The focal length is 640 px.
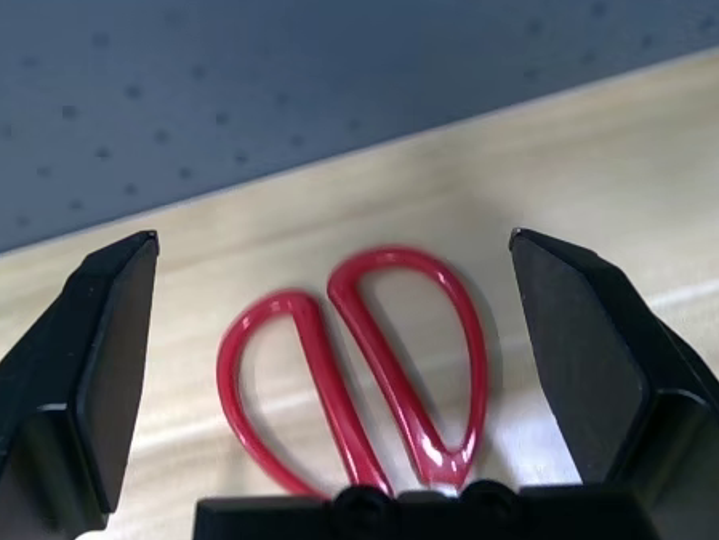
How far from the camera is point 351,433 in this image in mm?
216

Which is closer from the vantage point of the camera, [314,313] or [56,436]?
[56,436]

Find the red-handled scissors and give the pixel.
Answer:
(447, 451)

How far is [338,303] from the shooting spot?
0.236 m

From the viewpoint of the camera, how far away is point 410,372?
0.751ft

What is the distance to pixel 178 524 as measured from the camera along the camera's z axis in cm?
21.7

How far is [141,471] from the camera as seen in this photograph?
0.749 ft

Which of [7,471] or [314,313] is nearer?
[7,471]

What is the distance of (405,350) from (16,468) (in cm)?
17.0

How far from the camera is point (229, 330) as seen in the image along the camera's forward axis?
0.243 meters

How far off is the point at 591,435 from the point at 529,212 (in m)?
0.150

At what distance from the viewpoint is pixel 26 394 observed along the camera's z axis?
78 mm

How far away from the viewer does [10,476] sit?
0.233 feet

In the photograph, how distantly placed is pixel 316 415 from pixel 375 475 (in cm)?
3.1

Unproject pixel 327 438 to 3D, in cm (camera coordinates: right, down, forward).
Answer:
(-1.1, 5.9, 22.4)

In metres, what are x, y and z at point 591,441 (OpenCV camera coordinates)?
(0.036, 0.026, 0.101)

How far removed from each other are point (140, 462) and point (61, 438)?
0.539 feet
